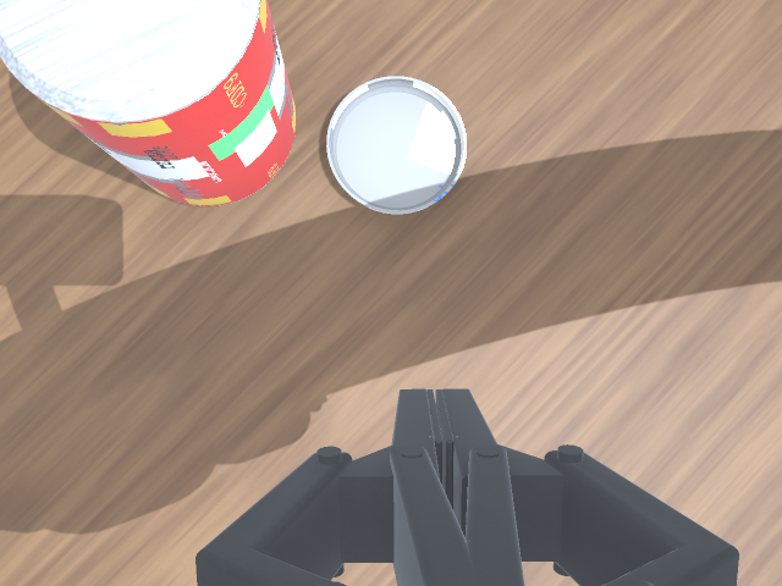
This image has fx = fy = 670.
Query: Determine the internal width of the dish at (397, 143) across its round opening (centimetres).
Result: 5.6
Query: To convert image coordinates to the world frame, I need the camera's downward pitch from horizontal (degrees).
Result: 84
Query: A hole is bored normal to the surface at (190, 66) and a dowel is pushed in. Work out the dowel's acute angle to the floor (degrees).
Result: 90
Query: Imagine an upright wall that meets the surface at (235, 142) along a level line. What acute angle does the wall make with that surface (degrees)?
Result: 0
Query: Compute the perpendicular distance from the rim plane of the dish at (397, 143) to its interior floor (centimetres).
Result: 0.8
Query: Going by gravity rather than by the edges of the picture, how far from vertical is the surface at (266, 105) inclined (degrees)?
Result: 0
